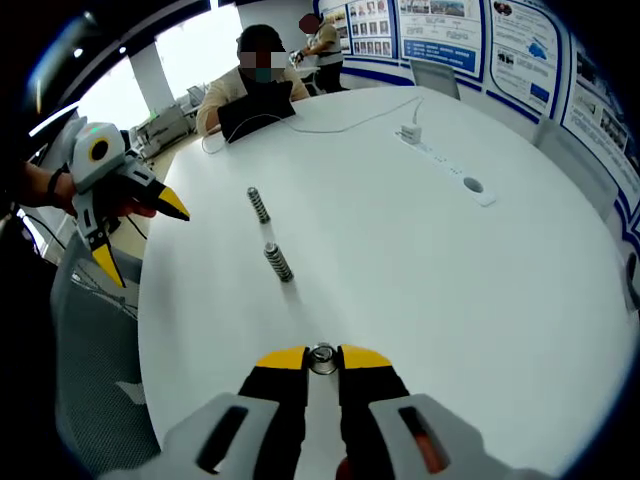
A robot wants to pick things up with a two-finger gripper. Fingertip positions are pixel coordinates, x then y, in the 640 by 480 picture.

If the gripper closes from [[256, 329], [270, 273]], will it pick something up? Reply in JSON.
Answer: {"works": false, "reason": "misses"}

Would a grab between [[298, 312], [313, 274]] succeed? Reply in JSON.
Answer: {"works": false, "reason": "misses"}

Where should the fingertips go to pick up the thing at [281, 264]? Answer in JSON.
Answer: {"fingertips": [[274, 289], [283, 242]]}

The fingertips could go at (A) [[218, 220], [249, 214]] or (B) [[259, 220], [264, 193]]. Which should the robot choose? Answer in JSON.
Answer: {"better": "B", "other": "finger_hits_object"}

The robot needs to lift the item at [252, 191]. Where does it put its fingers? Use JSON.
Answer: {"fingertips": [[250, 212], [267, 201]]}

